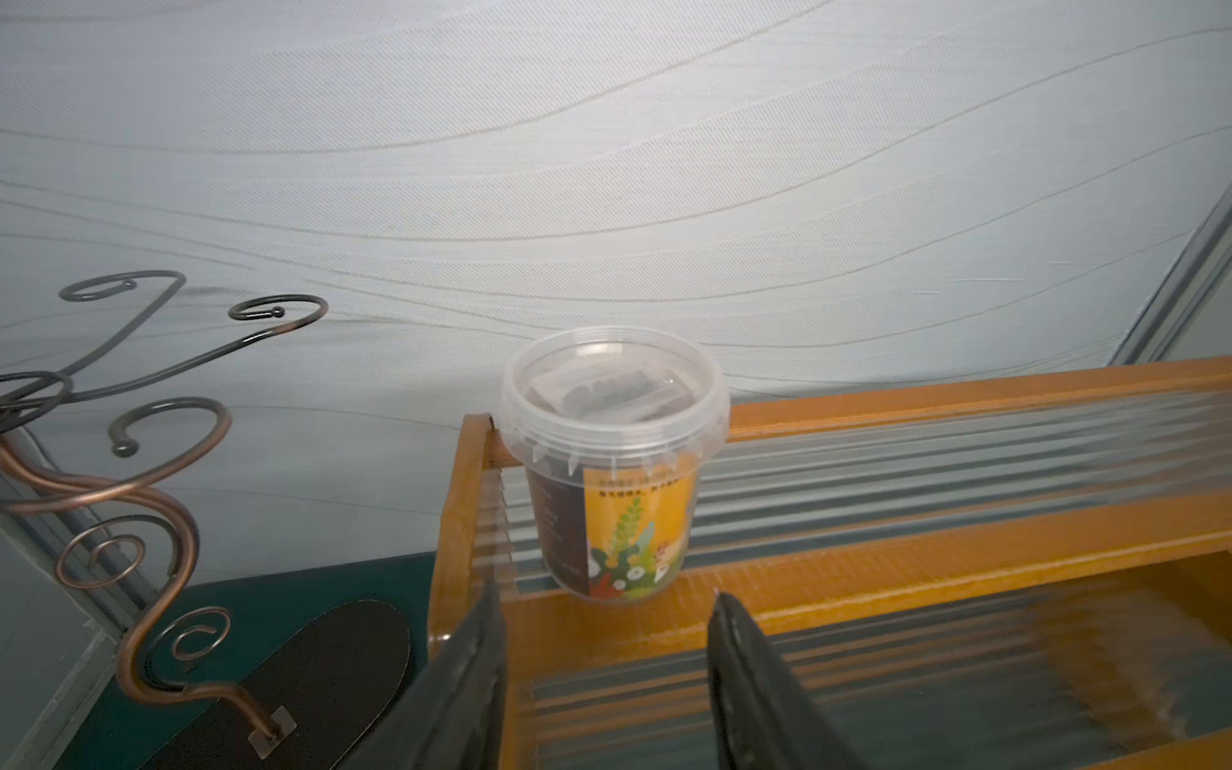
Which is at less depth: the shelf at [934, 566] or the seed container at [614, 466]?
the seed container
